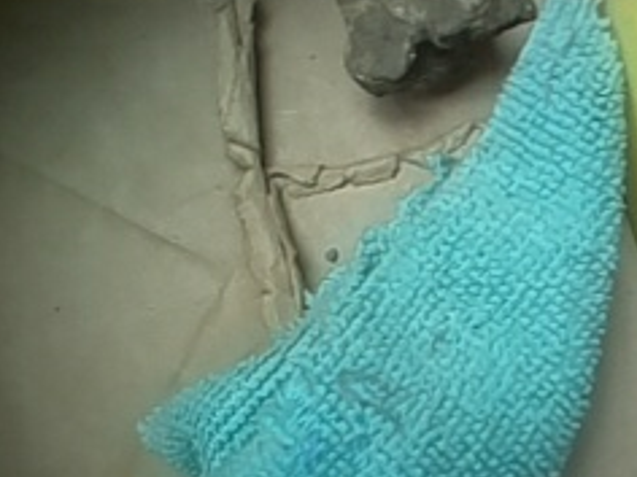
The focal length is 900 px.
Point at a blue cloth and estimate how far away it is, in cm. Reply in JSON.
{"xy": [392, 440], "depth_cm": 13.2}
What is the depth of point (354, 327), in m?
0.139
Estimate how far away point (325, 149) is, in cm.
18.5
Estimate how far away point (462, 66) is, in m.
0.172
